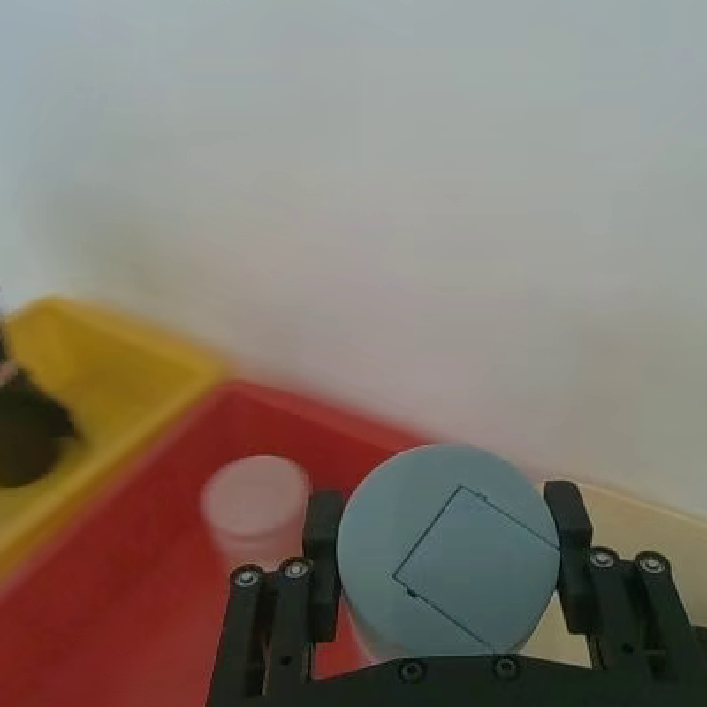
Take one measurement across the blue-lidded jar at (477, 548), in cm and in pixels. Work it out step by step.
Real span: about 4.6 cm
Opposite edges: (336, 554), (559, 545)
Apparent span = sqrt((559 - 336)^2 + (554 - 545)^2) = 223 px
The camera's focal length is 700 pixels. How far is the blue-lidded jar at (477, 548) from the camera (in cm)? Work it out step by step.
Depth = focal length * real span / apparent span = 700 * 4.6 / 223 = 14.4 cm
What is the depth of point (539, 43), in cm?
24.7
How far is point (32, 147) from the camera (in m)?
0.46
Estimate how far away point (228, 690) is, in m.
0.12
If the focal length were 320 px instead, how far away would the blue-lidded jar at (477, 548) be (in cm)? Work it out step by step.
Depth = focal length * real span / apparent span = 320 * 4.6 / 223 = 6.6 cm
